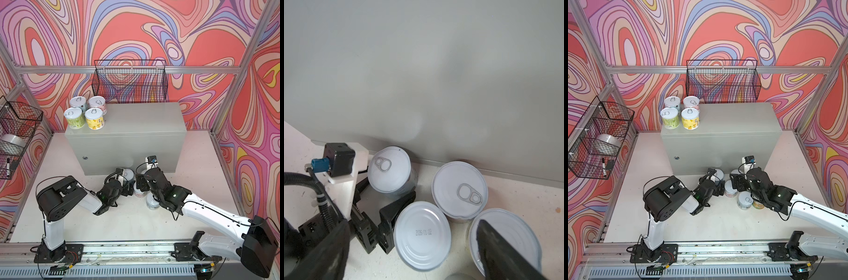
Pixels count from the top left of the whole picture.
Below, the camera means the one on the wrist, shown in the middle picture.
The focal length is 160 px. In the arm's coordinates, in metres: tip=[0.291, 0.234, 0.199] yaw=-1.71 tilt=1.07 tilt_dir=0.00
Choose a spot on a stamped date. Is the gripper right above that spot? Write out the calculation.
Stamped date: pixel (423, 232)
Spot straight below the gripper: (433, 239)
Error right in the image ≈ -0.012 m
Error up in the image ≈ 0.008 m
Image right, in the arm's axes = (cos(yaw), sin(yaw)) = (cos(-1.71), sin(-1.71)) = (-0.139, -0.990)
Image up, in the arm's axes = (-sin(yaw), cos(yaw)) = (0.990, -0.139)
Move = error right * image right + error up * image up = -0.012 * (-0.139, -0.990) + 0.008 * (0.990, -0.139) = (0.010, 0.011) m
Target = tip + move = (0.291, 0.234) + (0.010, 0.011) = (0.301, 0.245) m
Length of the move = sqrt(0.010^2 + 0.011^2) = 0.015 m
Lined up (within 0.02 m)? 0.015 < 0.02, so yes
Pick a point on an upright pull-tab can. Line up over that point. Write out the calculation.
Upright pull-tab can: pixel (389, 170)
Spot straight below the gripper: (433, 239)
Error right in the image ≈ -0.064 m
Error up in the image ≈ 0.094 m
Image right, in the arm's axes = (cos(yaw), sin(yaw)) = (cos(-1.71), sin(-1.71)) = (-0.139, -0.990)
Image up, in the arm's axes = (-sin(yaw), cos(yaw)) = (0.990, -0.139)
Move = error right * image right + error up * image up = -0.064 * (-0.139, -0.990) + 0.094 * (0.990, -0.139) = (0.102, 0.050) m
Target = tip + move = (0.291, 0.234) + (0.102, 0.050) = (0.393, 0.284) m
Length of the move = sqrt(0.102^2 + 0.050^2) = 0.114 m
Lined up already (within 0.02 m)? 0.114 >= 0.02, so no
